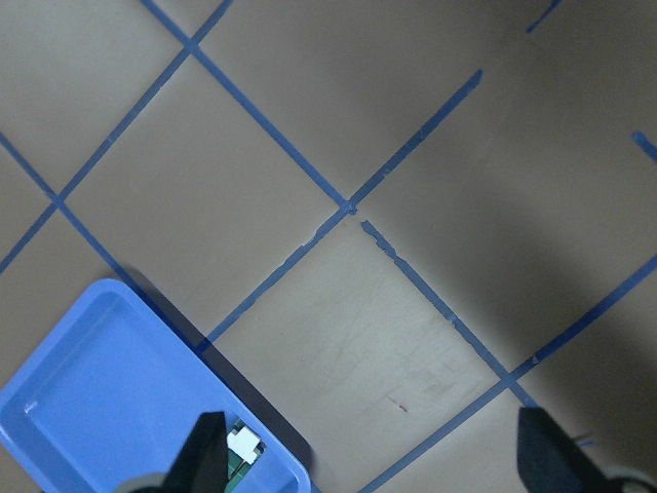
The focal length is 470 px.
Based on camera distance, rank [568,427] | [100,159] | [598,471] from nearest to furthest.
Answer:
[598,471] < [568,427] < [100,159]

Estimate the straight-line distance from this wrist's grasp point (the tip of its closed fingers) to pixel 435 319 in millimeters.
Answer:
341

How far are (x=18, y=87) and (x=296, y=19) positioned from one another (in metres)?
0.334

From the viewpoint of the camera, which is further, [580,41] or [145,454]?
[145,454]

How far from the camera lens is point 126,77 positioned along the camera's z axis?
521 mm

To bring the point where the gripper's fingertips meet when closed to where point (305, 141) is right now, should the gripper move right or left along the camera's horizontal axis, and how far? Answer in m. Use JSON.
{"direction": "left", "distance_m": 0.041}

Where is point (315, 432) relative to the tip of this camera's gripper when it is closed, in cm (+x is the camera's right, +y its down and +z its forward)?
(-3.1, 14.7, 36.1)

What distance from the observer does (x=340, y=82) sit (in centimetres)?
48.2

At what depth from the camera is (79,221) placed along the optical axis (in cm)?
54.8

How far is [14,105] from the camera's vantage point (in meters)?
0.548

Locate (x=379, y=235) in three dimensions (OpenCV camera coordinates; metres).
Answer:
(0.048, -0.010, 0.490)

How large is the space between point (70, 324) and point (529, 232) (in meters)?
0.506

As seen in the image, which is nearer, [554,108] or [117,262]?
[554,108]

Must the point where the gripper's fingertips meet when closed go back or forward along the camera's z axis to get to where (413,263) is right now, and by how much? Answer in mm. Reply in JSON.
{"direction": "forward", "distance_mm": 326}

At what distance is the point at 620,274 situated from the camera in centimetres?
45.3

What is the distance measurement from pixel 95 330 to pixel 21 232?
0.148 metres

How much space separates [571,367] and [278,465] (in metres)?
0.327

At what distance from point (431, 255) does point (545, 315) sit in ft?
0.412

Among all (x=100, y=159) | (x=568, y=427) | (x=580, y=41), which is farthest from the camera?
(x=100, y=159)

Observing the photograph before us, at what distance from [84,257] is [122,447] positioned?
230mm

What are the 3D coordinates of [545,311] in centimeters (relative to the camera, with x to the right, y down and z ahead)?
(21.0, 6.5, 46.8)

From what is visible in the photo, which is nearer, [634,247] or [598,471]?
[598,471]

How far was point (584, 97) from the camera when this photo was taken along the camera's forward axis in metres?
0.444

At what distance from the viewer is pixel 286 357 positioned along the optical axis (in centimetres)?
51.9

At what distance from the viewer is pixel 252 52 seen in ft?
1.622

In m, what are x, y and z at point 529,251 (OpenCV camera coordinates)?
(0.192, 0.005, 0.465)

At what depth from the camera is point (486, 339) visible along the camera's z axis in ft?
1.576
